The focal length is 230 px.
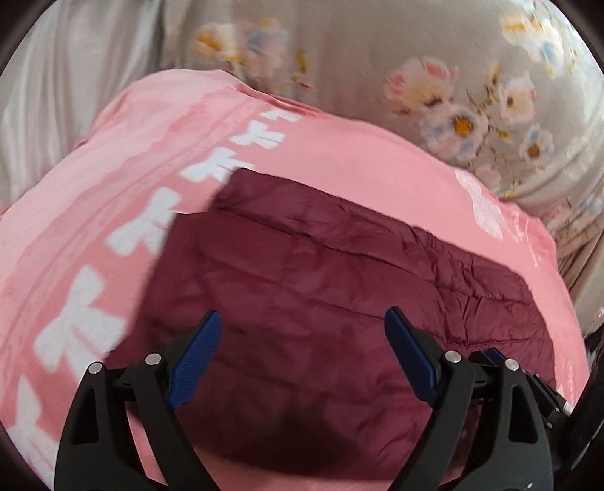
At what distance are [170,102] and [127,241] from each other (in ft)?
1.23

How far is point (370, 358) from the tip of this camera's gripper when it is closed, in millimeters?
64

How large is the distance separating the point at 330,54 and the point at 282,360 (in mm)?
617

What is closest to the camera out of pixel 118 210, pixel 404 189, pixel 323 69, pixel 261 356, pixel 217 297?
pixel 261 356

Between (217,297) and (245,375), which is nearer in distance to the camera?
(245,375)

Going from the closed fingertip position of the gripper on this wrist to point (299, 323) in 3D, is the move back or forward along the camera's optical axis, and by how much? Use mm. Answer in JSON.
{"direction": "forward", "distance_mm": 27}

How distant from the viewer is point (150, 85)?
0.38m

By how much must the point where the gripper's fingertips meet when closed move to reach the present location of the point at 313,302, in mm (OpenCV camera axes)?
(9, 9, 44)

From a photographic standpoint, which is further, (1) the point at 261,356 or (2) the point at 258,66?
(2) the point at 258,66

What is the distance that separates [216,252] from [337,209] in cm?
11.9

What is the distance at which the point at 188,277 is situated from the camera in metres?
0.17

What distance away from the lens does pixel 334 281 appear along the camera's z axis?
0.640 ft

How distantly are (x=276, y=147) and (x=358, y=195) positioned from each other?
182mm

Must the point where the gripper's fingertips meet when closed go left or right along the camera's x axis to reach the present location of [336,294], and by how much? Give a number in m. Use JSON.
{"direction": "right", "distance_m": 0.028}

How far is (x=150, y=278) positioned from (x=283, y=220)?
0.13 metres

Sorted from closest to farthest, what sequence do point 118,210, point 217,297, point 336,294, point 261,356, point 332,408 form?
point 332,408 < point 261,356 < point 217,297 < point 336,294 < point 118,210

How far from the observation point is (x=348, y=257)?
0.22 m

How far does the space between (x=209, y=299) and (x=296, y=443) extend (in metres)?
0.12

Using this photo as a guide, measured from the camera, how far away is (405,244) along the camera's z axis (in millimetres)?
249

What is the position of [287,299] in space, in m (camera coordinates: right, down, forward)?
(-0.011, 0.041, 0.174)

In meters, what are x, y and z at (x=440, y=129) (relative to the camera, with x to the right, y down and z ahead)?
(0.396, -0.329, 0.518)

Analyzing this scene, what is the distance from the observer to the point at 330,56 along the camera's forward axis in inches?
16.97

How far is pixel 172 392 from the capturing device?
5.5cm

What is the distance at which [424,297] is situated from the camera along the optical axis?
0.660 feet

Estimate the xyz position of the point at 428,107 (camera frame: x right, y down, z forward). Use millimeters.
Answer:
(336, -366, 471)

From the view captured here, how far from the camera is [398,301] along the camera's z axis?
19.0cm

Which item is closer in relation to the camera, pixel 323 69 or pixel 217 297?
pixel 217 297
